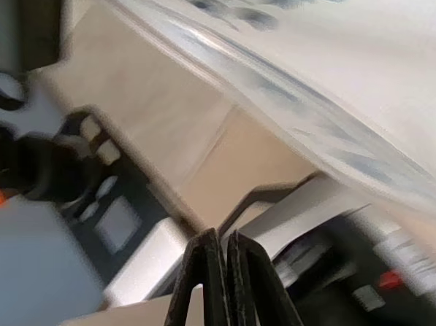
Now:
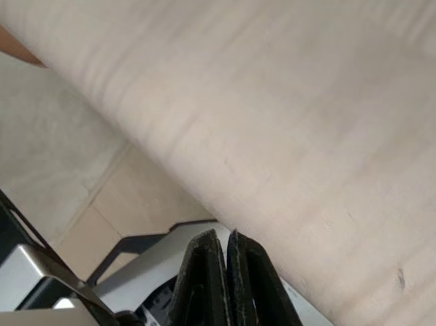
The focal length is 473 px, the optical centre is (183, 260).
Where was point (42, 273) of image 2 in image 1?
[186, 248]
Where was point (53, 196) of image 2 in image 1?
[177, 141]
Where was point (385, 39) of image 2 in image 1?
out of view
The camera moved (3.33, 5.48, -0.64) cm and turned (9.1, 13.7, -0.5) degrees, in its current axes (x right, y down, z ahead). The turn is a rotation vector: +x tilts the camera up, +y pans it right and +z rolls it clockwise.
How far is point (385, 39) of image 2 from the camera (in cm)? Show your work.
Match in image 1: out of view, so can't triangulate
Depth by eye ≈ 23.5 cm
